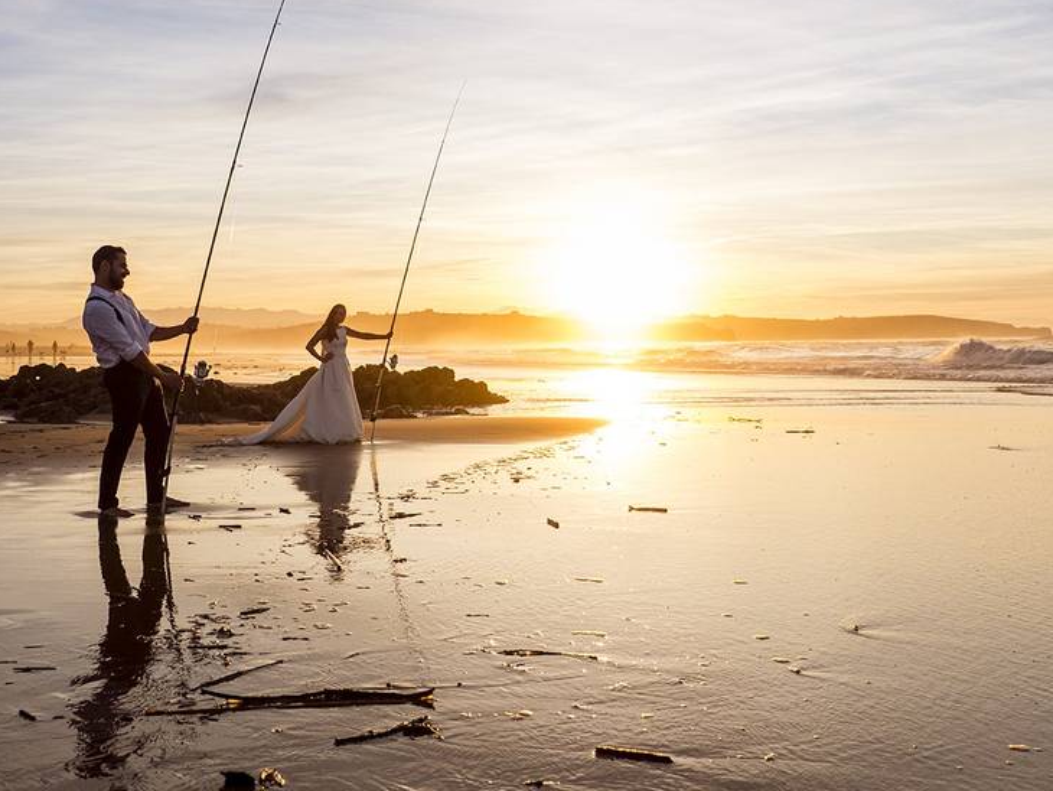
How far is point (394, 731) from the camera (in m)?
3.65
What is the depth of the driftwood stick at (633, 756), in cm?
348.0
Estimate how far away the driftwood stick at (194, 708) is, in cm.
382.4
